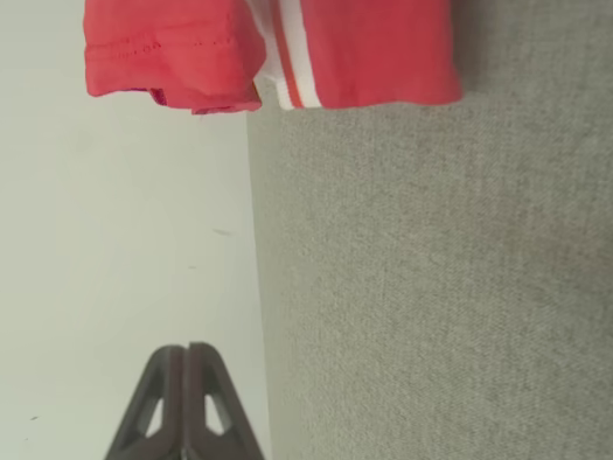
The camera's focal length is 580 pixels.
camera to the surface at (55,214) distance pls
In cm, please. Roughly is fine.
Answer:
49 centimeters
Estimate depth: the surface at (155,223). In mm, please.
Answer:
523 millimeters
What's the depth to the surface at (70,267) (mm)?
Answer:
503 millimeters
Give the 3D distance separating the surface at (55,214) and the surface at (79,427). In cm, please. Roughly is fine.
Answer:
21 centimeters
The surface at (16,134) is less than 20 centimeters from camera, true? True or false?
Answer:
false
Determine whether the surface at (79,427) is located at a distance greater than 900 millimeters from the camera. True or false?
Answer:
false
